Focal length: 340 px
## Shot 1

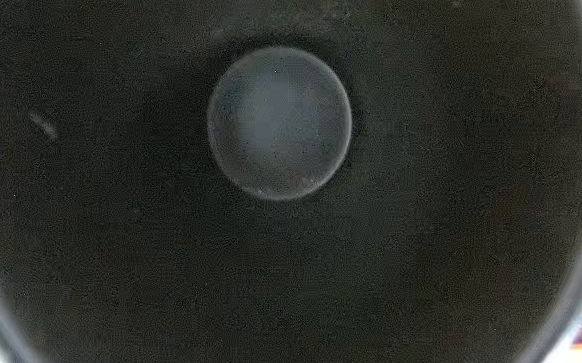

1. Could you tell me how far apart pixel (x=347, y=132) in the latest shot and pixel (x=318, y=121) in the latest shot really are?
1.3 cm
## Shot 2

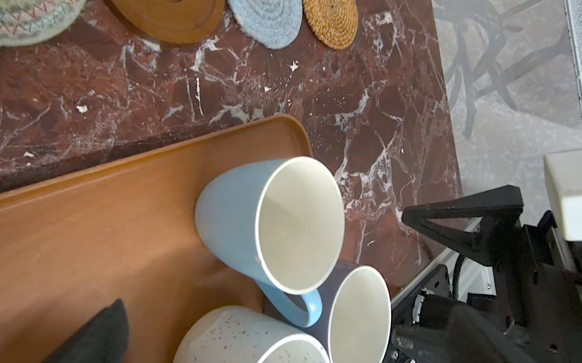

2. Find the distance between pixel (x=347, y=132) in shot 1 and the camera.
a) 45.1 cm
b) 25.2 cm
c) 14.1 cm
c) 14.1 cm
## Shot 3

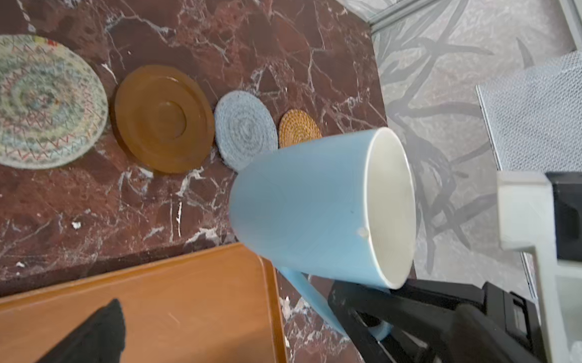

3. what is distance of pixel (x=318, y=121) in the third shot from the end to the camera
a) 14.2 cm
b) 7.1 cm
a) 14.2 cm
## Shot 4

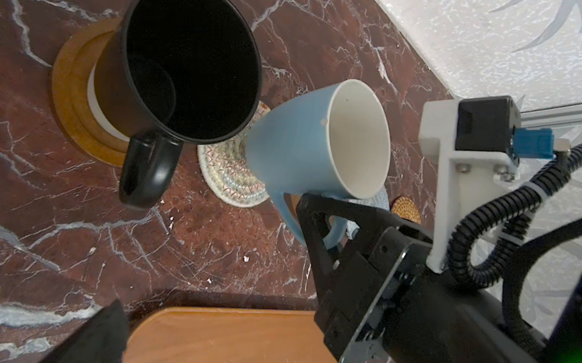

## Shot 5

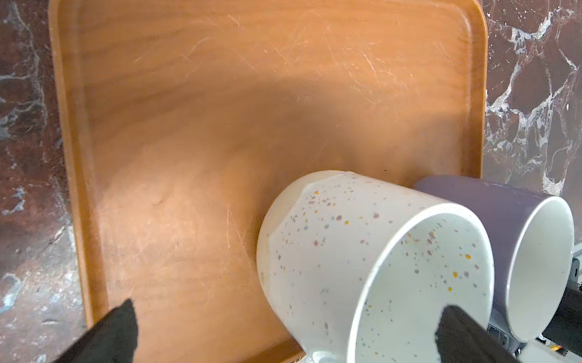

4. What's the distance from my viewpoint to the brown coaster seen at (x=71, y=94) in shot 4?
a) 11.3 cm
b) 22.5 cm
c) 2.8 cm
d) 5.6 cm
b) 22.5 cm
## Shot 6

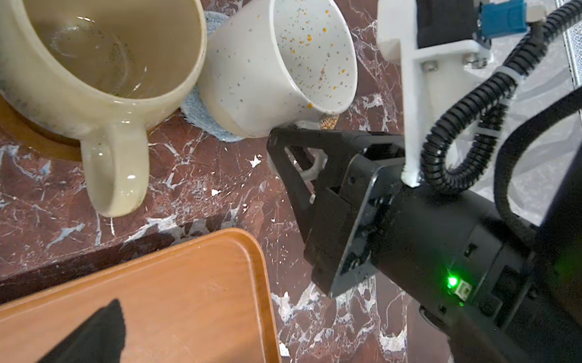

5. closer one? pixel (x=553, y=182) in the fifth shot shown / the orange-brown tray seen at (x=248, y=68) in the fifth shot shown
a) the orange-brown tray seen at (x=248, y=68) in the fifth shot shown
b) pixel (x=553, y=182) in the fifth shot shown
a) the orange-brown tray seen at (x=248, y=68) in the fifth shot shown
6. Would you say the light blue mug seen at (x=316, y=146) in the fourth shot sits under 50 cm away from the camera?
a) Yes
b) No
a) Yes
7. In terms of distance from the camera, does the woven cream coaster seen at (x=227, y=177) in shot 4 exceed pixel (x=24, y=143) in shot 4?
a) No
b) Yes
b) Yes
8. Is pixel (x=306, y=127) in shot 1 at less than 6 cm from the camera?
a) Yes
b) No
b) No
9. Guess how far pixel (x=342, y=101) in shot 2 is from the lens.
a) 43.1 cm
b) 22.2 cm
a) 43.1 cm
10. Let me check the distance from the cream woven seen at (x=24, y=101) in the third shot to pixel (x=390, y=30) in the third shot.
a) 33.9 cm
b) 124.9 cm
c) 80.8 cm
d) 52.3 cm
c) 80.8 cm
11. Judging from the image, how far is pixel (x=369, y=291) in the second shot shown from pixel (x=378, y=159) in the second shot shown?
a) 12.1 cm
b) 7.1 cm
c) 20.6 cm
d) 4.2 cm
c) 20.6 cm
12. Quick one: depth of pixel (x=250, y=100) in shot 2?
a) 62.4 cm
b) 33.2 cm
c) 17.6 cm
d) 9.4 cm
b) 33.2 cm
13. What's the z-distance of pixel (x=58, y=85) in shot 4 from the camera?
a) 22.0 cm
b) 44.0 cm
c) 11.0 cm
a) 22.0 cm
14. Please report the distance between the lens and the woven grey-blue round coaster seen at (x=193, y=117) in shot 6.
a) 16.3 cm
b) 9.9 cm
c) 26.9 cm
c) 26.9 cm
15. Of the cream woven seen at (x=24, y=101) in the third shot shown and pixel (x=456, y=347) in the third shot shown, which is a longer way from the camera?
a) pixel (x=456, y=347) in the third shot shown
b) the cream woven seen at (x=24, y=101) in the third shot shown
b) the cream woven seen at (x=24, y=101) in the third shot shown
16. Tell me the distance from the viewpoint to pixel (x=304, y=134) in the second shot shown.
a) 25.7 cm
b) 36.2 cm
b) 36.2 cm
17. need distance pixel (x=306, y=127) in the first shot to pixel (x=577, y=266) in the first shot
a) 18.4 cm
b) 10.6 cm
b) 10.6 cm
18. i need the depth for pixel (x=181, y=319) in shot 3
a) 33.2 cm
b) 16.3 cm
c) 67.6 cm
a) 33.2 cm
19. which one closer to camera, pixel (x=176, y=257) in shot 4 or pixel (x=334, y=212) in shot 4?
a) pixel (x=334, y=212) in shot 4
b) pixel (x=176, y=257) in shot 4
a) pixel (x=334, y=212) in shot 4
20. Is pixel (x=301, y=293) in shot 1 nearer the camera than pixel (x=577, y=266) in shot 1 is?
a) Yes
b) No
b) No
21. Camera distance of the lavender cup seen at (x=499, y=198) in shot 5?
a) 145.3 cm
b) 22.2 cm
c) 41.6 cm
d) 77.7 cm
b) 22.2 cm
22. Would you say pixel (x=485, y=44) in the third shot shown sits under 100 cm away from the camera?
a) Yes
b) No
a) Yes
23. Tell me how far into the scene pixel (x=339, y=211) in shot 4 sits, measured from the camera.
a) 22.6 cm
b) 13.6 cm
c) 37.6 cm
a) 22.6 cm
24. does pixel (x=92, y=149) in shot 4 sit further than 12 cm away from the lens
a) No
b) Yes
b) Yes
